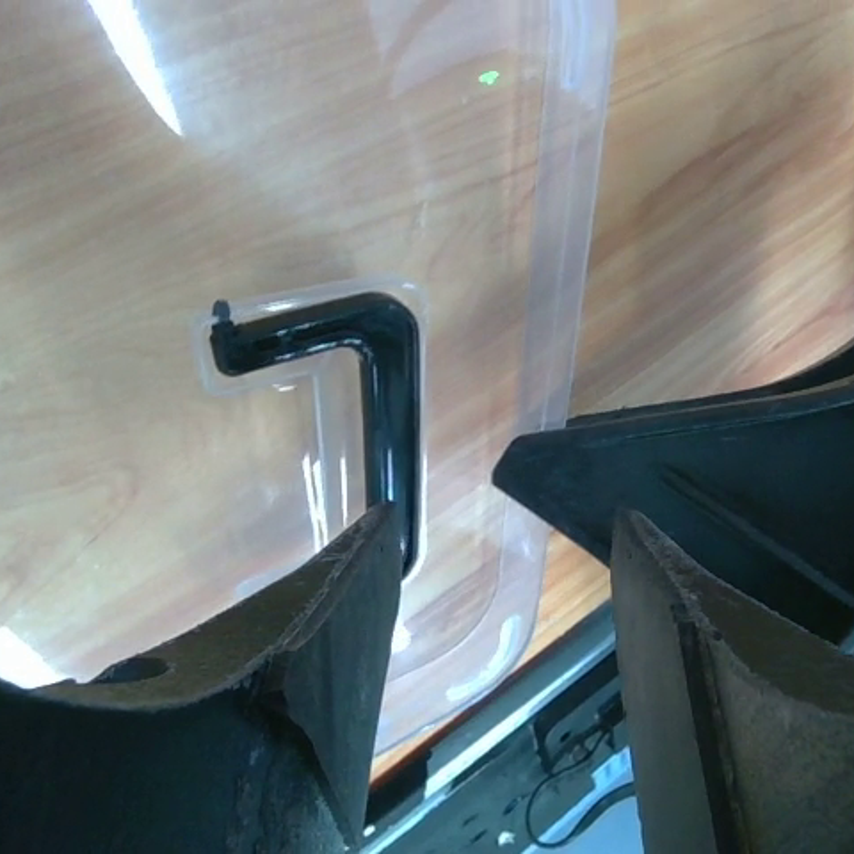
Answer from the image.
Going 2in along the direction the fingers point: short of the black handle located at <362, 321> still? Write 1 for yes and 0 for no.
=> 0
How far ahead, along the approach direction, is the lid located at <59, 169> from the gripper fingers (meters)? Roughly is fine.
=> Approx. 0.03m
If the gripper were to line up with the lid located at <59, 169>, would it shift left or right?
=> Left
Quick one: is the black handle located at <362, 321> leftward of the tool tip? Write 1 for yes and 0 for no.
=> 1
